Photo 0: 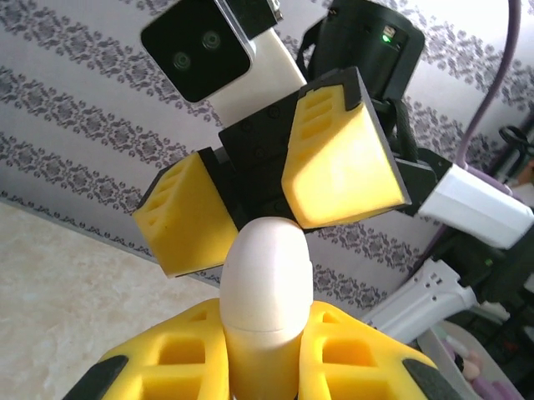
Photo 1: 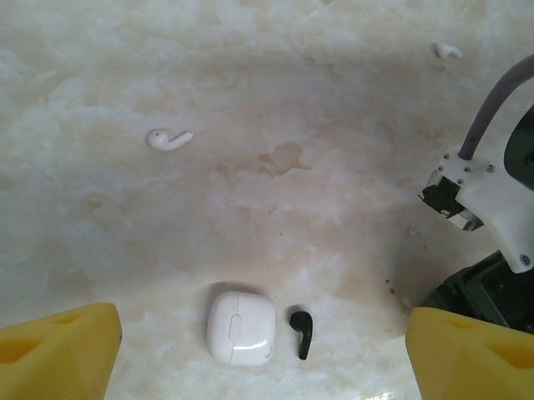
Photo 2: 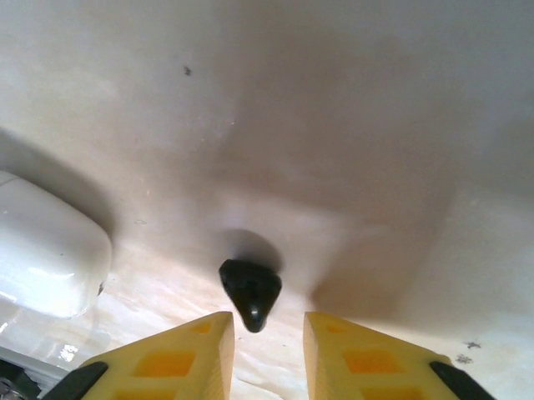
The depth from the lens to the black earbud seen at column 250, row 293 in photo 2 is 8.2 centimeters.
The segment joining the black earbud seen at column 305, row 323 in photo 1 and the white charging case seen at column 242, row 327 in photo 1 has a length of 5.0 centimeters.
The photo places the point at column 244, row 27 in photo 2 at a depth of 5.1 centimeters.
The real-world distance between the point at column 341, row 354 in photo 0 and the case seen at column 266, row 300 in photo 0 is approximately 2.0 centimeters.
